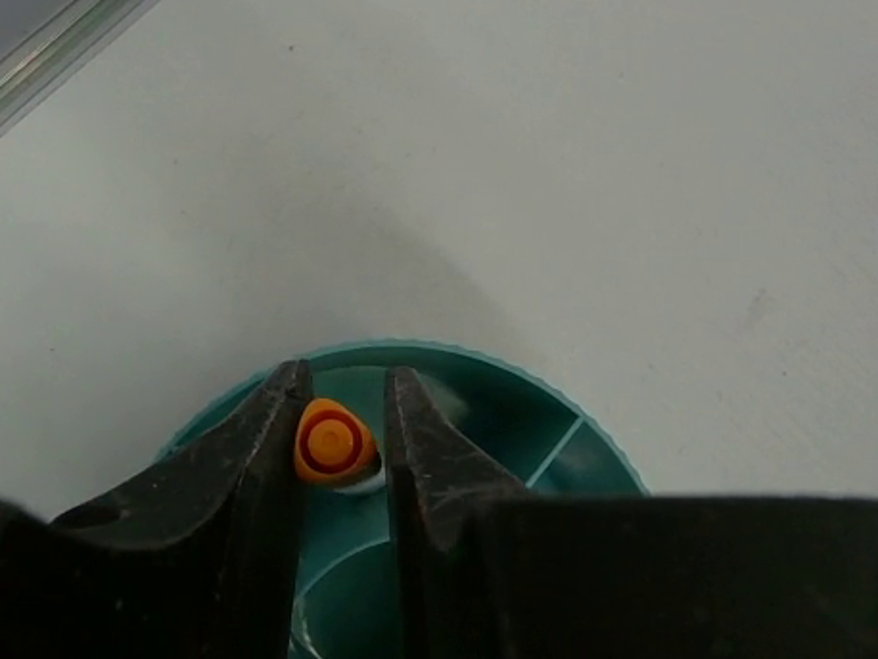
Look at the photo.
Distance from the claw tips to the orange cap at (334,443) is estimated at 1.0 in.
